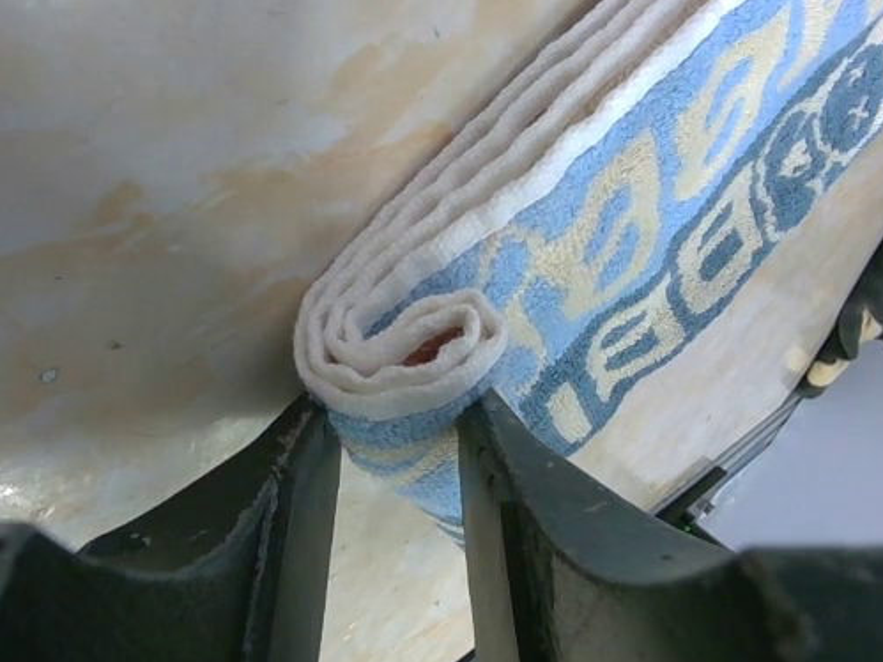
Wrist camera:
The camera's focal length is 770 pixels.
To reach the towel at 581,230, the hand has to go right.
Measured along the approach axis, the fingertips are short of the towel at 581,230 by 0.9 in.
